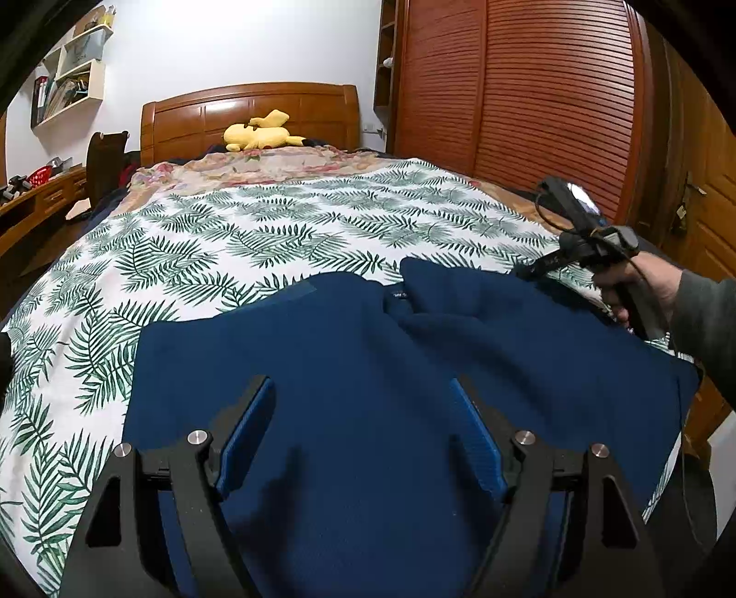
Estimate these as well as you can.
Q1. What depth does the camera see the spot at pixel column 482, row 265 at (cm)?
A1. 40.3 centimetres

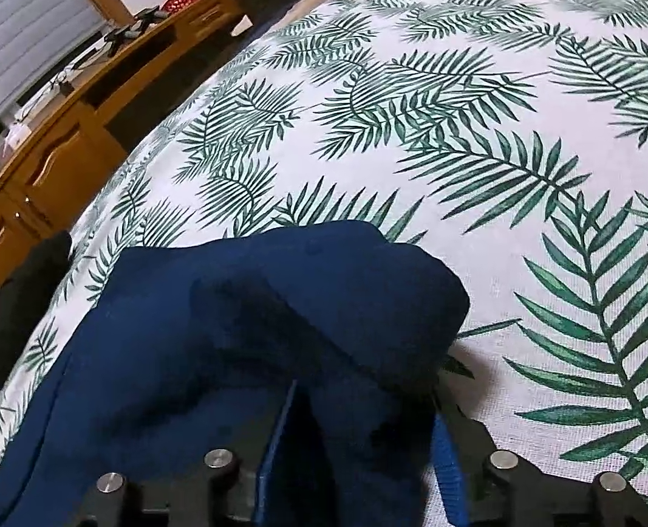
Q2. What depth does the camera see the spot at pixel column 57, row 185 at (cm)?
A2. 91.3 centimetres

